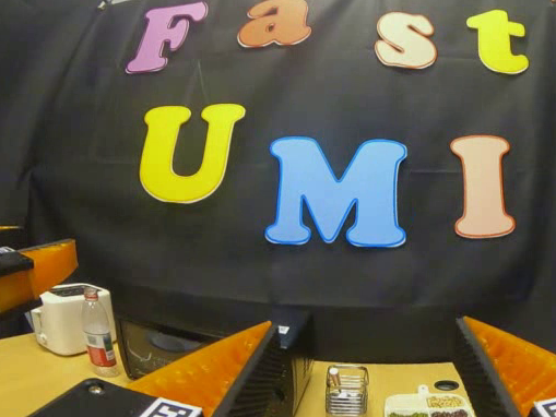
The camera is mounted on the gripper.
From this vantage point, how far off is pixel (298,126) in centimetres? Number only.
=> 90.5
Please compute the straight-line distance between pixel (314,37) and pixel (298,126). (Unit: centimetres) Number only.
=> 34.4
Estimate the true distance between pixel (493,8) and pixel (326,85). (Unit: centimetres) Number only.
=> 68.5
